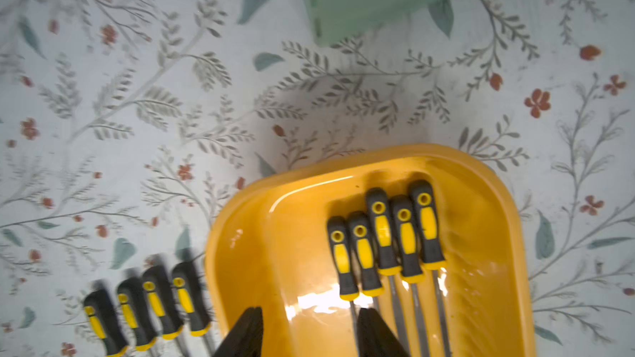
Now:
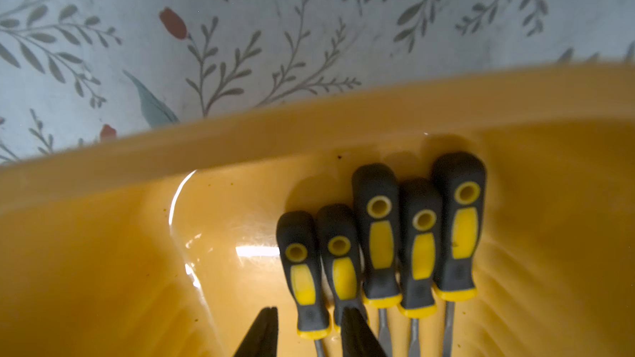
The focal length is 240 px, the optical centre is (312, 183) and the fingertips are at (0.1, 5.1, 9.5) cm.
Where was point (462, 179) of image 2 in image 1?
[420, 191]
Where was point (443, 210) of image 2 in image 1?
[413, 209]
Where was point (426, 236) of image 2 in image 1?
[407, 224]
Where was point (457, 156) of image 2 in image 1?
[417, 181]
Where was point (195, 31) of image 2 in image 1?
[287, 133]
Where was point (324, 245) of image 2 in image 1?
[352, 231]
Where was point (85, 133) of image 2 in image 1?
[230, 181]
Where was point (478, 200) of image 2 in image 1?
[431, 203]
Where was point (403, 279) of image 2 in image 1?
[400, 255]
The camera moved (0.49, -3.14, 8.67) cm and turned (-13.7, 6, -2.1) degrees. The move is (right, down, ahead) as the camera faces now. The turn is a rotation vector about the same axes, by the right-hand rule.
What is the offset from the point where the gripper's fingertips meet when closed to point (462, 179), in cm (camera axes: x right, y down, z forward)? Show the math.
Same point in image 1: (420, 191)
Lens distortion: small
Corrected for the turn = (420, 191) rotated by (13.7, -6, 2.1) degrees = (393, 137)
Shift in x = 393 - 462 = -69 px
Pixels from centre = 393 - 312 = 81 px
Depth = (focal length · move right - pixels from centre · move ahead) / shift = (240 · 0.49 - 81 · 8.67) / (-69) = (117.6 - 702.27) / (-69) = -584.67 / (-69) = 8.5 cm
Right of the camera = (x - centre x) · depth / focal length = (462 - 312) · 8.5 / 240 = 5.3 cm
Down from the camera = (y - centre y) · depth / focal length = (179 - 183) · 8.5 / 240 = -0.1 cm
Offset = (right, down, depth) - fingertips = (5.3, -0.1, 8.5) - (0.1, 5.1, 9.5) = (5.2, -5.2, -1.0) cm
Is that point where the fingertips would close? no
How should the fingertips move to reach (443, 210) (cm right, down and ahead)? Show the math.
Same point in image 1: (413, 209)
Lens distortion: small
Corrected for the turn = (413, 209) rotated by (13.7, -6, 2.1) degrees = (385, 155)
Shift in x = 385 - 443 = -58 px
Pixels from centre = 385 - 312 = 73 px
Depth = (focal length · move right - pixels from centre · move ahead) / shift = (240 · 0.49 - 73 · 8.67) / (-58) = (117.6 - 632.91) / (-58) = -515.31 / (-58) = 8.9 cm
Right of the camera = (x - centre x) · depth / focal length = (443 - 312) · 8.9 / 240 = 4.9 cm
Down from the camera = (y - centre y) · depth / focal length = (210 - 183) · 8.9 / 240 = 1.0 cm
Offset = (right, down, depth) - fingertips = (4.9, 1.0, 8.9) - (0.1, 5.1, 9.5) = (4.8, -4.1, -0.6) cm
Is that point where the fingertips would close? no
